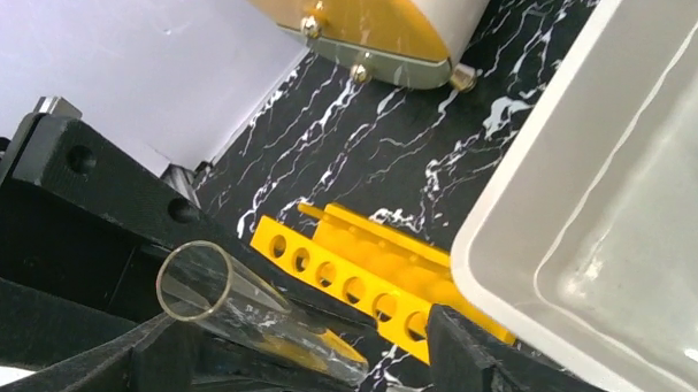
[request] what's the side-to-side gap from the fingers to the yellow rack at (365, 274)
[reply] right: 1.3 inches
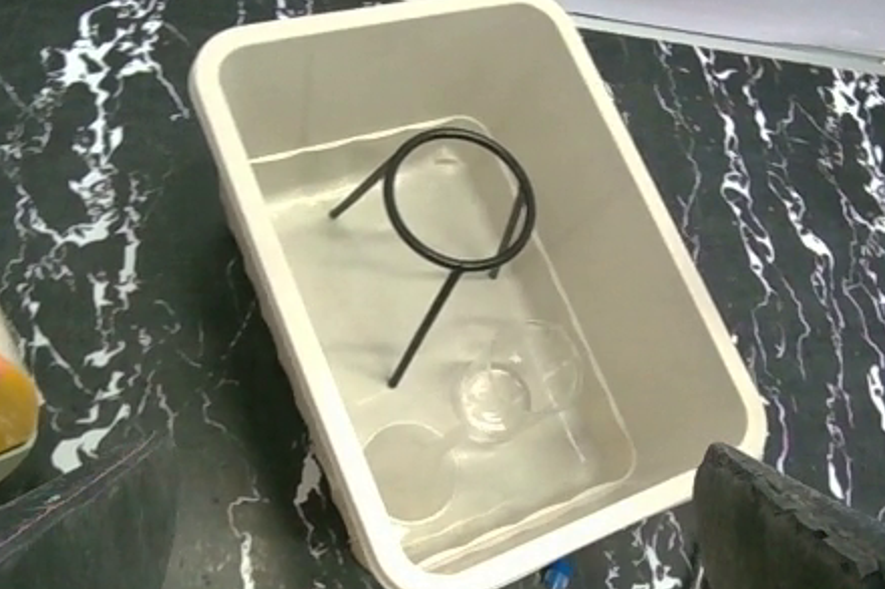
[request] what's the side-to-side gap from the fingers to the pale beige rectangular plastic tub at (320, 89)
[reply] left: 2.6 inches
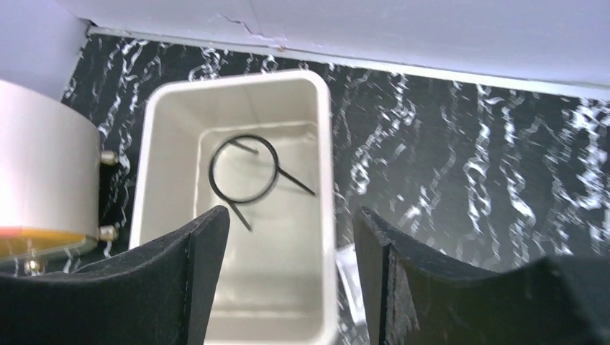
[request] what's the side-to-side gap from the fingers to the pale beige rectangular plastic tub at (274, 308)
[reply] left: 1.3 inches
